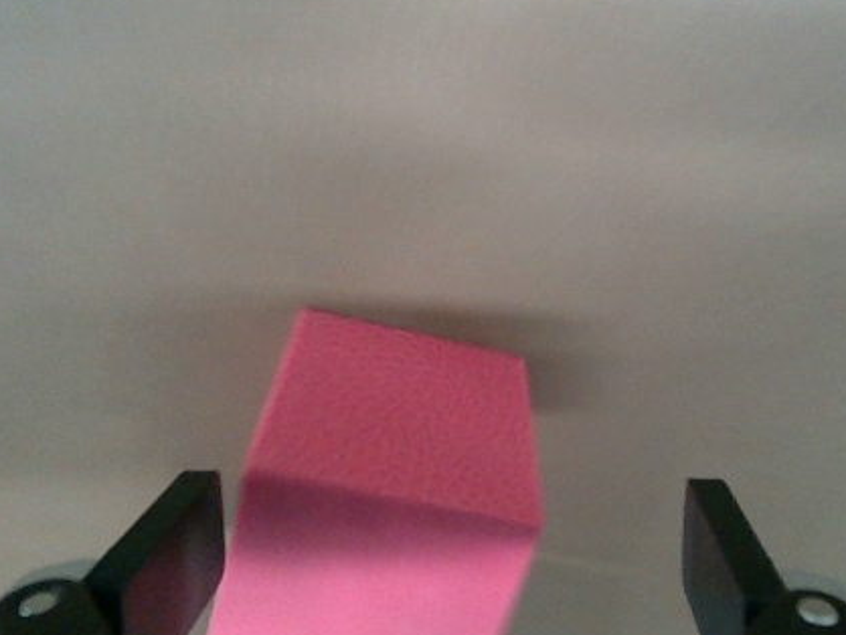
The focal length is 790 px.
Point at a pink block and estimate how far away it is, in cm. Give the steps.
Position in the image: (391, 500)
Opposite edges: (242, 492), (530, 557)
Span in pixels = √((530 - 242)² + (557 - 492)²) = 295 px
Physical span ≈ 5.5 cm
Distance = focal length × physical span / span in pixels = 790 × 5.5 / 295 = 14.7 cm
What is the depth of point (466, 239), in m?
0.191
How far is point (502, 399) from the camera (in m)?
0.182
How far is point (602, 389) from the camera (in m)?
0.209
